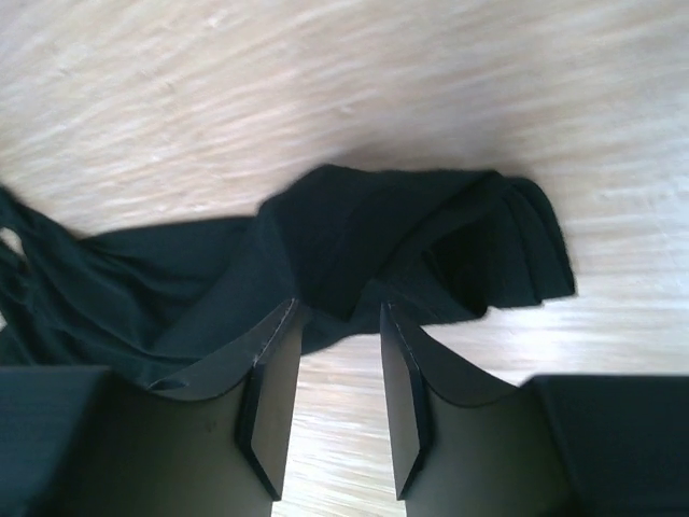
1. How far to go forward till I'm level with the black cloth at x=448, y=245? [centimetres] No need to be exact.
5 cm
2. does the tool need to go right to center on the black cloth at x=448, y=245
yes
